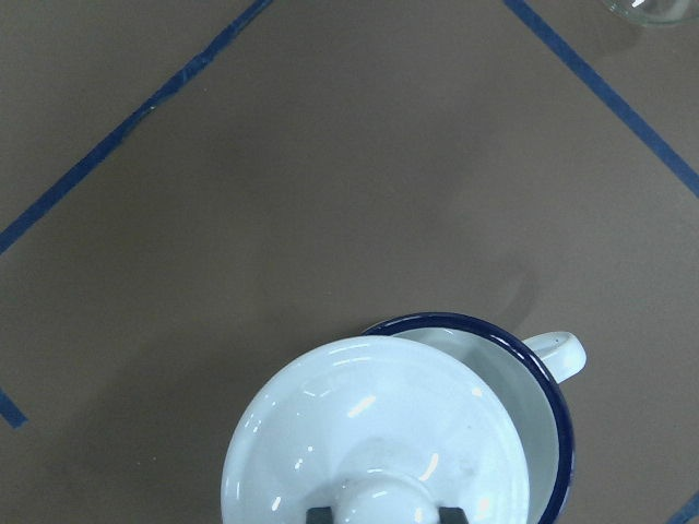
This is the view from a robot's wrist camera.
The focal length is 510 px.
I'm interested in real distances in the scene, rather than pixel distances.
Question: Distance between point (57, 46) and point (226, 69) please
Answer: 10.9 cm

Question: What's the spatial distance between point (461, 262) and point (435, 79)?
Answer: 11.3 cm

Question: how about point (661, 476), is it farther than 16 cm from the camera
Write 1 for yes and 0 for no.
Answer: 1

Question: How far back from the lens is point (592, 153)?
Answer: 30.3 cm

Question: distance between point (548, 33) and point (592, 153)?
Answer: 7.9 cm

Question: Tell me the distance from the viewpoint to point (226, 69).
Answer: 31.2 cm

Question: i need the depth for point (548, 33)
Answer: 30.9 cm

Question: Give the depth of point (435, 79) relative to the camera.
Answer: 30.9 cm

